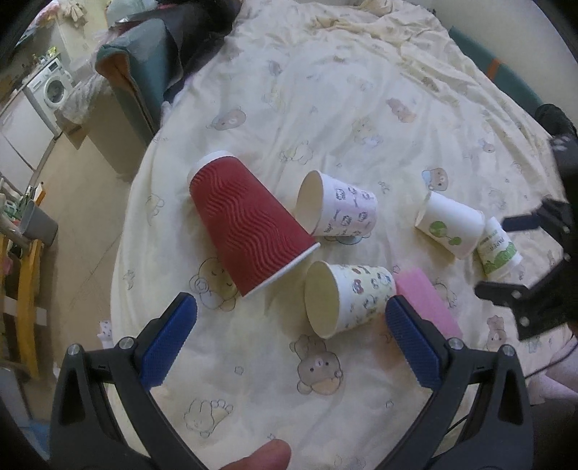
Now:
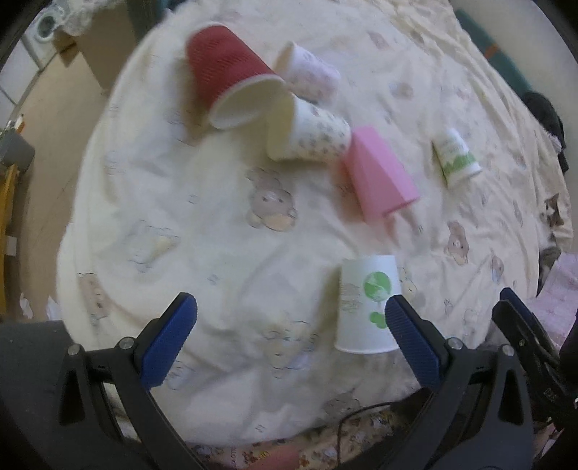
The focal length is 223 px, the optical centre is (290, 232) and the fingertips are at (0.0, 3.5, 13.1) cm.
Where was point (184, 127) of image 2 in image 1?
[214, 294]
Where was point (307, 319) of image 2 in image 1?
[354, 454]
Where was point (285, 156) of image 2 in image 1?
[330, 334]
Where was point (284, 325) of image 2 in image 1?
[335, 463]
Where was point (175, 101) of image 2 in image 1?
[195, 265]
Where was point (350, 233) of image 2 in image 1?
[393, 377]
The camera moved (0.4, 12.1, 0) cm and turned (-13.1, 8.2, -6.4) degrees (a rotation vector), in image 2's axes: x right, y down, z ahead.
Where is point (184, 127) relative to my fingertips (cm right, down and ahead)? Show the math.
In image 1: (214, 294)
Lens distortion: too large to triangulate
Depth by eye: about 20.8 cm
Right of the camera: about -11.8 cm
Down from the camera: about -11.6 cm
From the fingertips = (right, down, depth) - fingertips = (-11.8, -11.6, 20.8) - (0.0, 3.5, 13.1) = (-11.8, -15.1, 7.7) cm
Is that point where the fingertips would close? no
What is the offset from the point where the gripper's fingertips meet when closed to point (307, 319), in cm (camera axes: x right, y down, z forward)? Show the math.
In image 1: (354, 454)
Lens distortion: too large to triangulate
Depth by eye: about 19.3 cm
Right of the camera: about 1.5 cm
Down from the camera: about 8.0 cm
From the fingertips = (right, down, depth) - fingertips = (1.5, 8.0, 19.3) - (0.0, 3.5, 13.1) = (1.5, 4.5, 6.2) cm
Is that point where the fingertips would close? no
